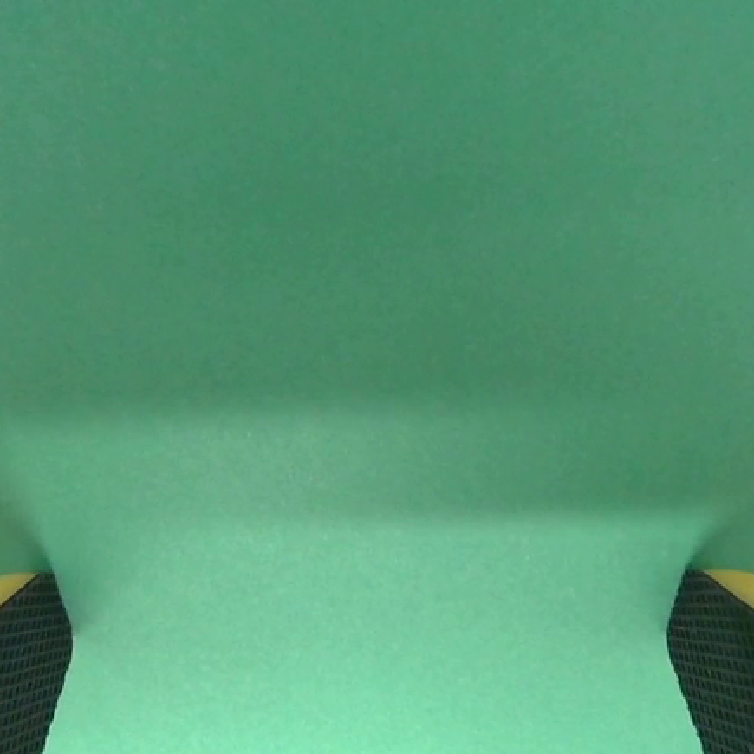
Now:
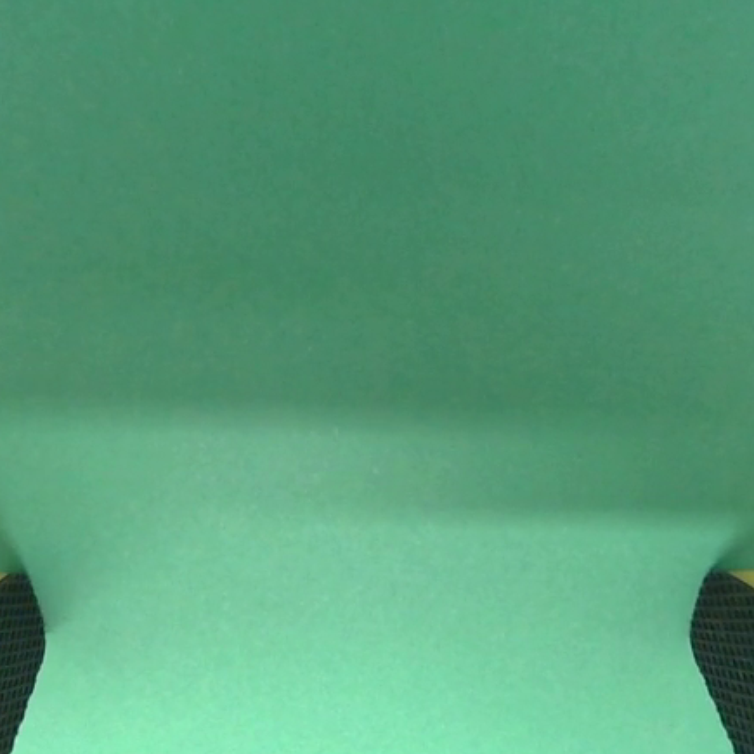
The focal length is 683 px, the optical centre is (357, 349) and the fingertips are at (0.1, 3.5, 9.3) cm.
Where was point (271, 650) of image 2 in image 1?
[279, 664]
